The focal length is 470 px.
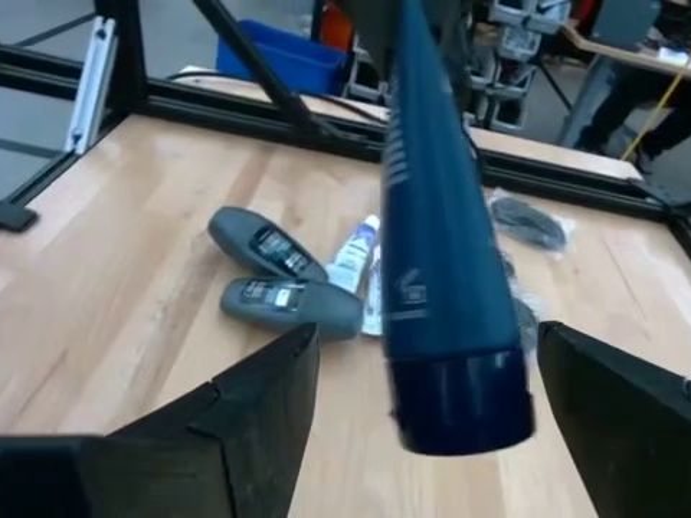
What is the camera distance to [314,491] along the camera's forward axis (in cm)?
28.3

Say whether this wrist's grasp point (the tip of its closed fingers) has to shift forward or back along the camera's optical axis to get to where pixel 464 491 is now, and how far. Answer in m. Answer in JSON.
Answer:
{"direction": "forward", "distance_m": 0.186}

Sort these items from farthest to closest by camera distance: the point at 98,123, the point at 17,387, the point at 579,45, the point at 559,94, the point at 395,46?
the point at 559,94 > the point at 579,45 > the point at 98,123 > the point at 17,387 > the point at 395,46

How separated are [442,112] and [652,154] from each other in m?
3.33

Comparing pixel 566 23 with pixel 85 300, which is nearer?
pixel 85 300

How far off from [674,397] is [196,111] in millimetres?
614

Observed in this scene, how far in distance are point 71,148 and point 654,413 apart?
580mm

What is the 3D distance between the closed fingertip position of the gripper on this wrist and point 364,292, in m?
0.31

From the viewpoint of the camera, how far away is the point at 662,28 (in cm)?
197.8

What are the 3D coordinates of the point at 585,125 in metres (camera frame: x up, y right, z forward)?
(0.735, 1.323, 2.480)

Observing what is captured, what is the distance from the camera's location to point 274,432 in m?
0.08

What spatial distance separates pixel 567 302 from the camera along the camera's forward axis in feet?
1.48

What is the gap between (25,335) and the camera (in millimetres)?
339

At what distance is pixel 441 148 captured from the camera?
9.2 centimetres

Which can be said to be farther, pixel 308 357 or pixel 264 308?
pixel 264 308

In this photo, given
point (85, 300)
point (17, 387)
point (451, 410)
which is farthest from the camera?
point (85, 300)

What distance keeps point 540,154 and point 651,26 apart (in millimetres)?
1636

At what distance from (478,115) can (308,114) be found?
1824mm

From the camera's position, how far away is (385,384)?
0.35 metres

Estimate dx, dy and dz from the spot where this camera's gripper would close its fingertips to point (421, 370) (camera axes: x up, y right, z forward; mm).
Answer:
(0, -6, -25)

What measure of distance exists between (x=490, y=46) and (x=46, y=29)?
2526 mm

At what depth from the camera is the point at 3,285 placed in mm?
368

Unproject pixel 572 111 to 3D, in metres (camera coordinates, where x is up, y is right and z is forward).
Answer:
(0.782, 1.204, 2.391)

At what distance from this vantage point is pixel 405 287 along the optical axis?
0.09 meters

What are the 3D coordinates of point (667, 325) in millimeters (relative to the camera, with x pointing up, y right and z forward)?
(-68, 327, 448)

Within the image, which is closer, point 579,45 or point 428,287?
point 428,287

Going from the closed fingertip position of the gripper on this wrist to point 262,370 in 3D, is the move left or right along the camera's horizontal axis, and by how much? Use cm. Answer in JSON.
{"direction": "left", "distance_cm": 3.3}
